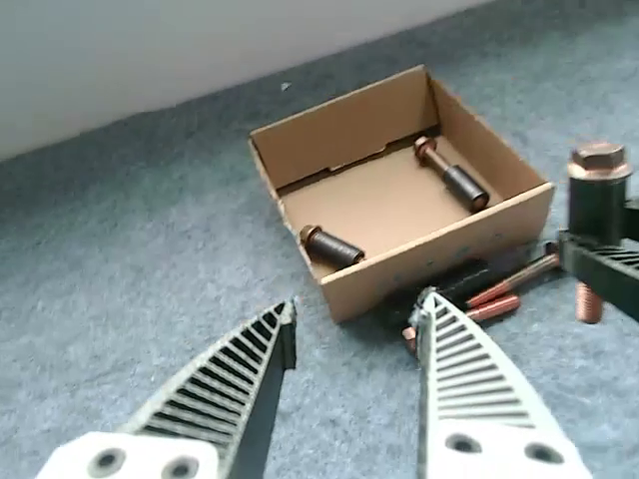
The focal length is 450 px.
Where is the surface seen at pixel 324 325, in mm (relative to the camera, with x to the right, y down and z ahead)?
(4, 56, 290)

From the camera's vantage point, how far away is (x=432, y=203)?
13.12 inches

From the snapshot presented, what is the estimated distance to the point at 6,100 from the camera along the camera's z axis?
437 mm

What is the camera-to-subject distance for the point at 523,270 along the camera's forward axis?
10.87 inches

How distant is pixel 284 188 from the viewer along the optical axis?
1.218ft

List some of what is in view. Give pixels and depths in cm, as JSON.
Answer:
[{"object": "box", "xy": [438, 253], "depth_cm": 27.0}, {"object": "black sleeve", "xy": [461, 283], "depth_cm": 27.4}]

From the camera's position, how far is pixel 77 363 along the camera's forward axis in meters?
0.308

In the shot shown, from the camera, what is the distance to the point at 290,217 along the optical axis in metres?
0.351

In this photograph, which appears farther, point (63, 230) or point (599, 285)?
point (63, 230)

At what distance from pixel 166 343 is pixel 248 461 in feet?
0.777

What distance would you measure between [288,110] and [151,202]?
0.155 metres

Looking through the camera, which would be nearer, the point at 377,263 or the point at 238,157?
the point at 377,263

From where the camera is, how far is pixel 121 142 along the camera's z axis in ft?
1.503

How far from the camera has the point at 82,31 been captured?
0.409 meters

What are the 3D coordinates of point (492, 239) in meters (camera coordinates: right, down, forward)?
(0.107, 0.000, 0.278)

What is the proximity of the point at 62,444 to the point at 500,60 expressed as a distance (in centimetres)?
46.1

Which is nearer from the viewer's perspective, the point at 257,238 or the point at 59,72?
the point at 257,238

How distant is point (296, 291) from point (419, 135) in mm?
173
